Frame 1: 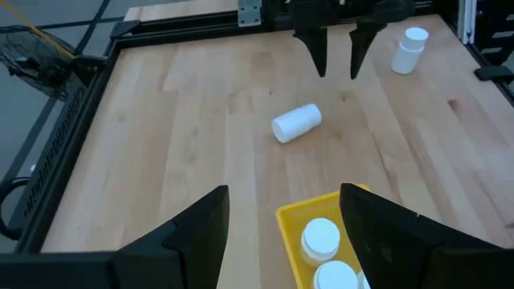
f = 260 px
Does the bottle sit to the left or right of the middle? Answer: right
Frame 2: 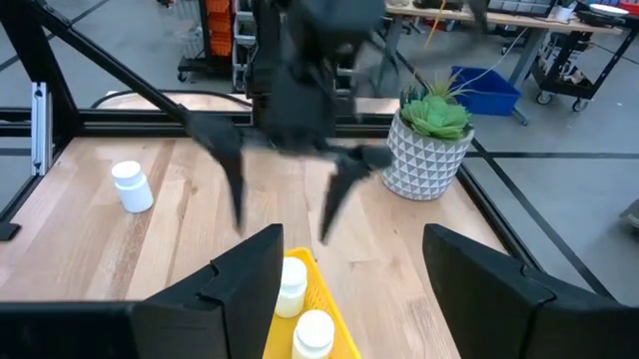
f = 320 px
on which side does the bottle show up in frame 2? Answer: left
